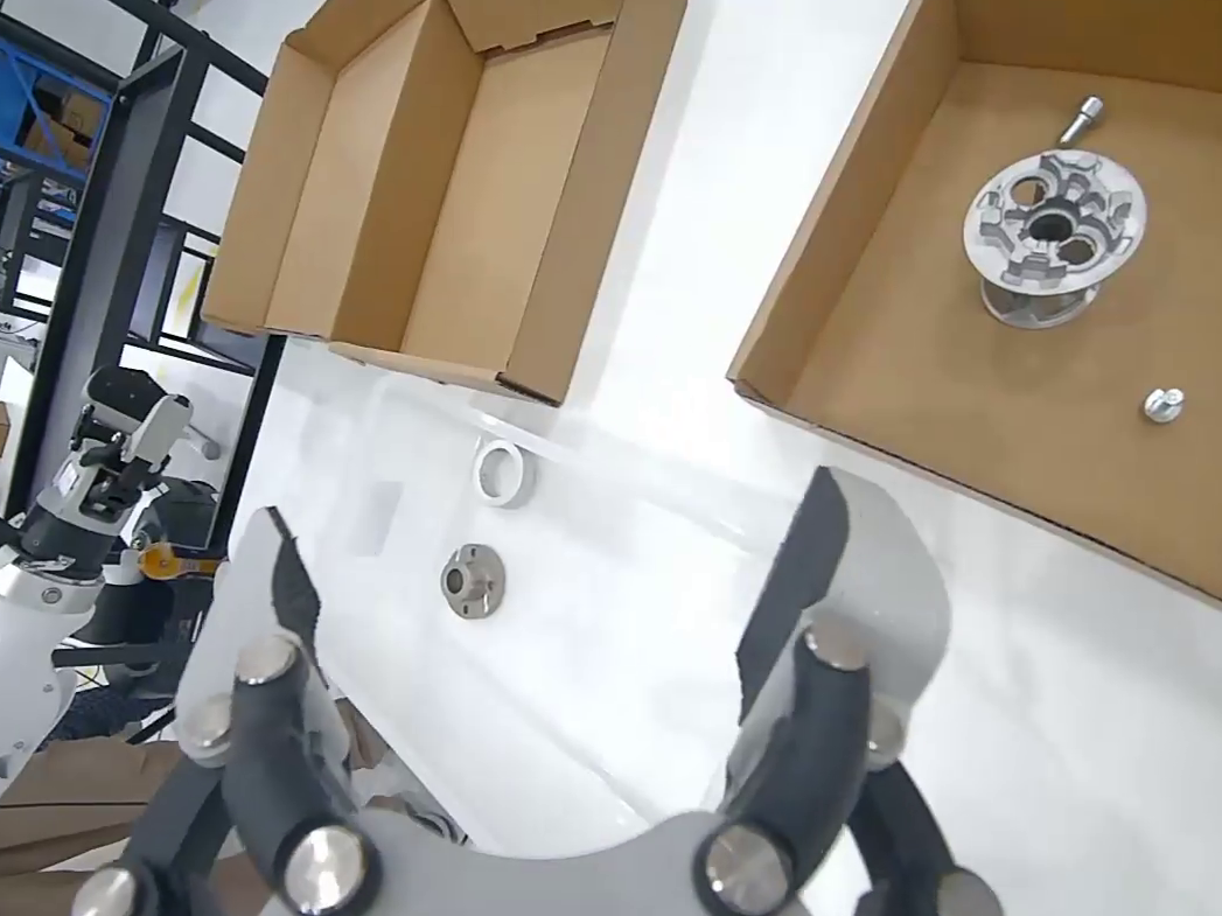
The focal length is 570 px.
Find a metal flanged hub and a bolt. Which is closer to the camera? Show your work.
Metal flanged hub: at (474, 579), depth: about 40.2 cm
Bolt: at (1080, 118), depth: about 23.2 cm
Comparison: 23.2 < 40.2
Closer: bolt
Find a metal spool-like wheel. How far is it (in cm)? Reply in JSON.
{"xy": [1055, 228], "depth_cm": 20.0}
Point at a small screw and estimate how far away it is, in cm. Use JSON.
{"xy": [1161, 406], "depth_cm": 20.8}
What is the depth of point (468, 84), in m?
0.496
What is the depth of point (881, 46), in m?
0.299
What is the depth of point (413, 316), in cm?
51.7
